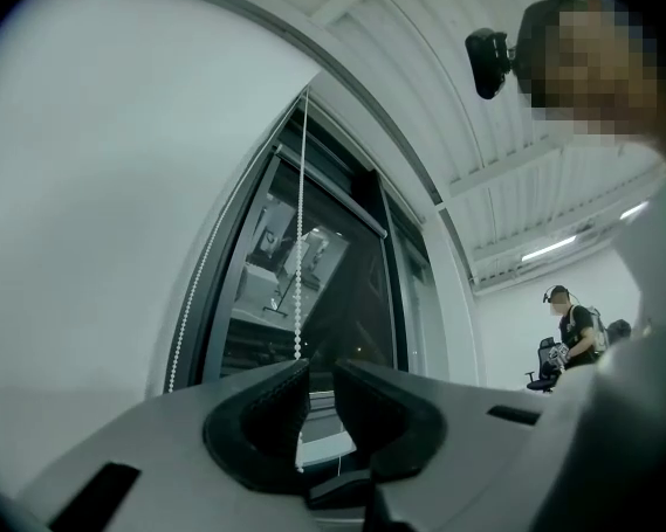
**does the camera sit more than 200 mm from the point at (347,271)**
yep

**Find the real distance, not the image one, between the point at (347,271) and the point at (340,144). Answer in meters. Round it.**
Close to 0.89 m.

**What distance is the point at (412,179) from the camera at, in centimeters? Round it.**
It's 123 cm away.

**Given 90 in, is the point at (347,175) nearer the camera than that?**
yep

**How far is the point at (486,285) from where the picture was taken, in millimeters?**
It's 2977 mm away.

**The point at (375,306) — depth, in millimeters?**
Roughly 654 mm.

